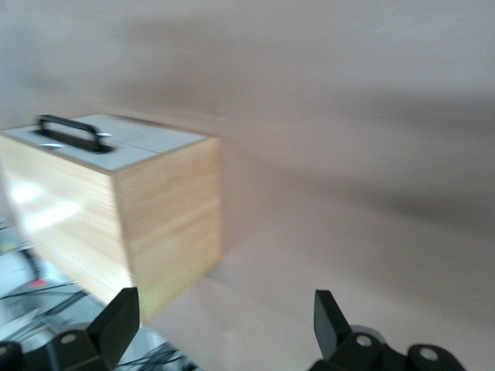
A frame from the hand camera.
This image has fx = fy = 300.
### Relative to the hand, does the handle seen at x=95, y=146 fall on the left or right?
The answer is left.

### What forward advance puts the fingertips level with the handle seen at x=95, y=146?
Around 0.26 m forward.

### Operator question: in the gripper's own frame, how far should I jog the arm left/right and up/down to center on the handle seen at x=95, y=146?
Go 0.20 m left and 0.09 m up.

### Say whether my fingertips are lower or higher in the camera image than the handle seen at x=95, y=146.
The fingertips are lower in the camera image.

